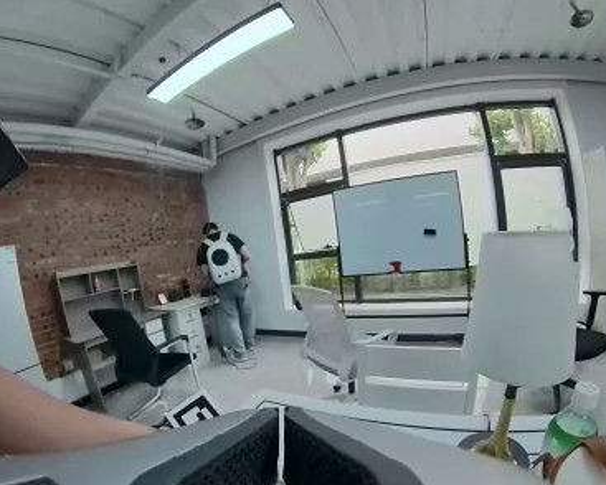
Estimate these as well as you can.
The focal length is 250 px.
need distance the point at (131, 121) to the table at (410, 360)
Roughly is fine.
Close to 3.2m.
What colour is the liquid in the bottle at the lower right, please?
Bright green
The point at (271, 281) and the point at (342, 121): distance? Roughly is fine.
That's roughly 2.1m.
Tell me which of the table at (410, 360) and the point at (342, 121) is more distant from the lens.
The point at (342, 121) is the more distant one.
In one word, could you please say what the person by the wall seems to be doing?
Standing
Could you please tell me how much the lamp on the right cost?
I'm sorry, the lamp's price can't be told from the photo.
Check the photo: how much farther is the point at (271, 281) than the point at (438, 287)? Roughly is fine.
Roughly 0.6m farther from the camera.
